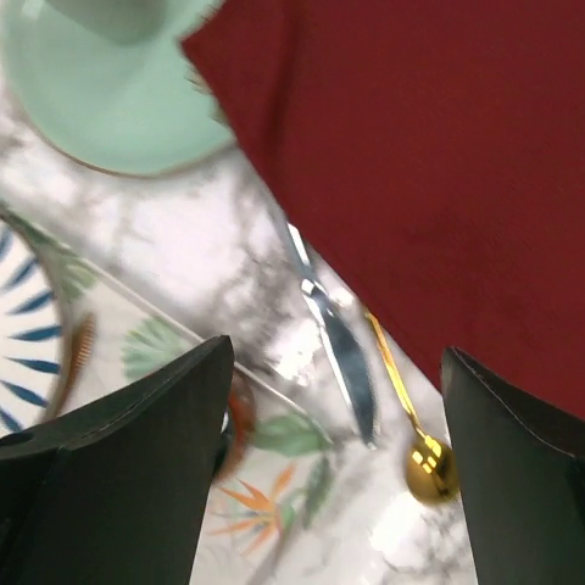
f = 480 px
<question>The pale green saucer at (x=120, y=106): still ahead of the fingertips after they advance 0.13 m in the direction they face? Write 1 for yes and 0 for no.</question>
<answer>1</answer>
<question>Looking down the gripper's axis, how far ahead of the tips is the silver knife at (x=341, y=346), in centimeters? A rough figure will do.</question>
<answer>10 cm or so.</answer>
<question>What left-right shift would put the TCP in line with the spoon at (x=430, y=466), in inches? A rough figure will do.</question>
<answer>2 in to the right, approximately.</answer>
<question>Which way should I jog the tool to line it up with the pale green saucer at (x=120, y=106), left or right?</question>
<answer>Left, as far as I can tell.</answer>
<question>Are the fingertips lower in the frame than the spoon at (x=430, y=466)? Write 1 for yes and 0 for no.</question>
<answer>0.</answer>
